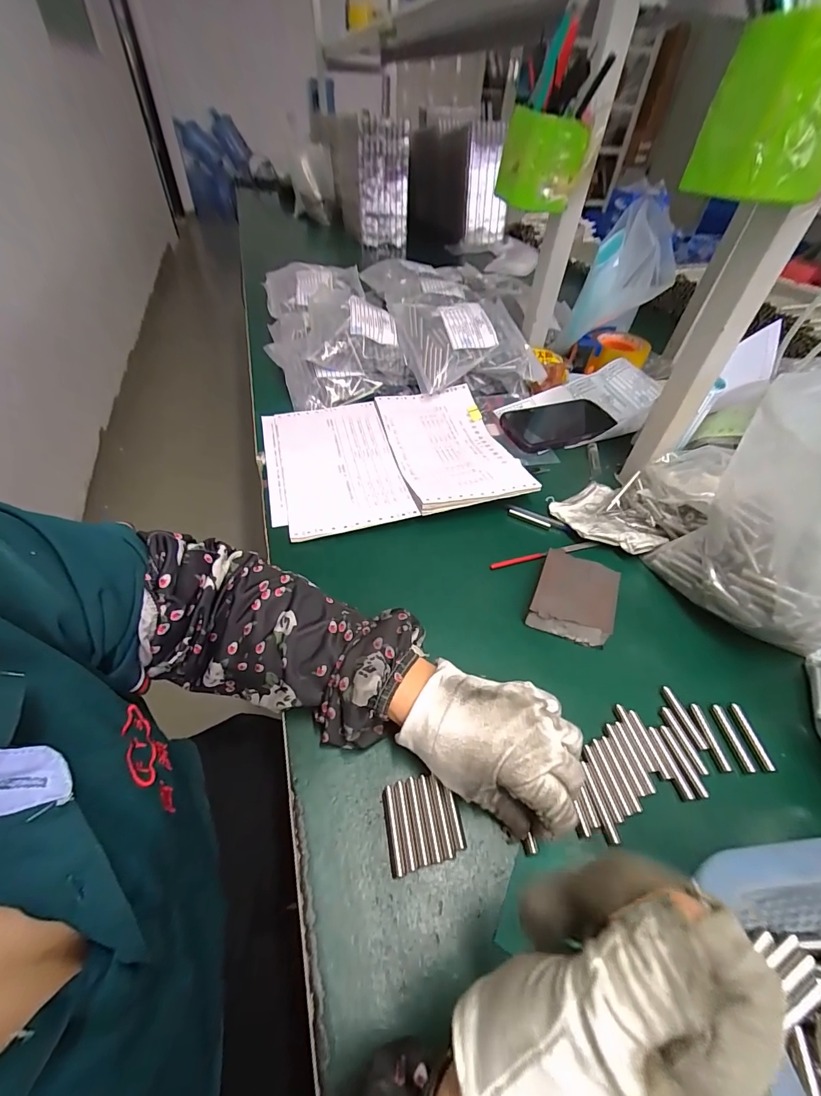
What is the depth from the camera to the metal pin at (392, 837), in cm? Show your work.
Edges: (387, 785), (398, 879)
Physical span parallel to the image plane ≈ 5.9 cm
Span in the image = sqrt((398 - 387)^2 + (879 - 785)^2) = 95 px
Focal length ≈ 410 px
Distance = focal length * physical span / span in the image = 410 * 5.9 / 95 = 25.5 cm
